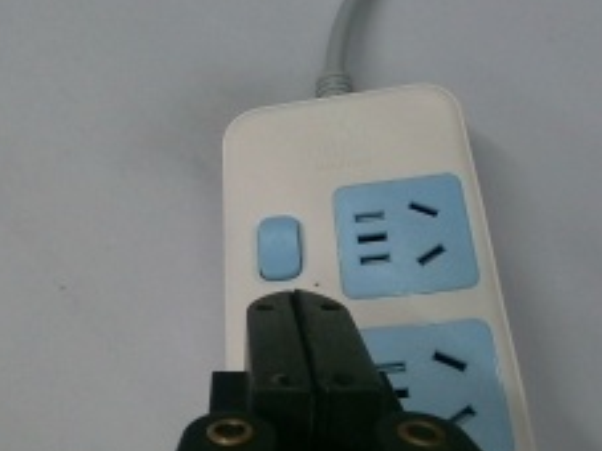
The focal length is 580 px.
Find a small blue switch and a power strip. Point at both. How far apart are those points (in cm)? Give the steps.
Small blue switch: pixel (277, 245), depth ≈ 15.7 cm
Power strip: pixel (361, 147), depth ≈ 16.4 cm
Offset across the image ≈ 3.8 cm
Depth offset = 16.4 − 15.7 = 0.7 cm
Straight-line distance = √(offset across the image² + depth offset²) = √(3.8² + 0.7²) = 3.9 cm
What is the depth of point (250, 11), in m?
0.230
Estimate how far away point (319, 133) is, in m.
0.169
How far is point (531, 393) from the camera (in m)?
0.158
